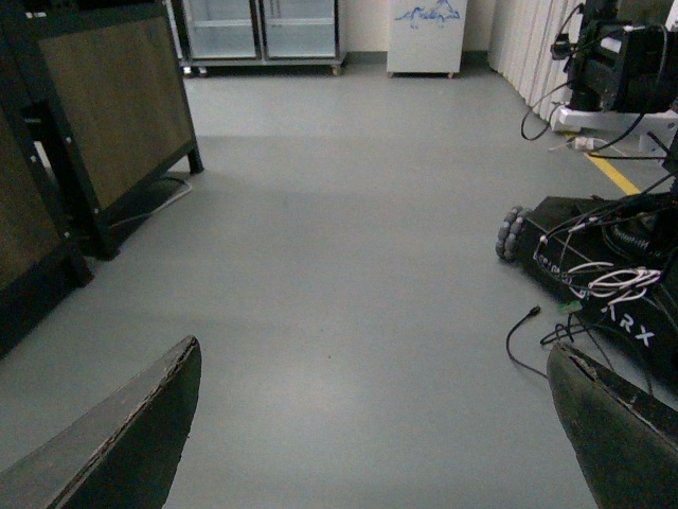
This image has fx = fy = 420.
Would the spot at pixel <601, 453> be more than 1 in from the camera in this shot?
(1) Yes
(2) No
1
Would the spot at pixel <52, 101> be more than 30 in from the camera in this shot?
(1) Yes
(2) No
1
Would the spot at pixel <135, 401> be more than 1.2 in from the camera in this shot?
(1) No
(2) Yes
2
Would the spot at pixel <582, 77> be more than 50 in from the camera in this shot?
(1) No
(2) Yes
1
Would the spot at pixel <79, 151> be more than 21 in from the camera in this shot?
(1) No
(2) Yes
2
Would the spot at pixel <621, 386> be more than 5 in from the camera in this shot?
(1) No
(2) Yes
1
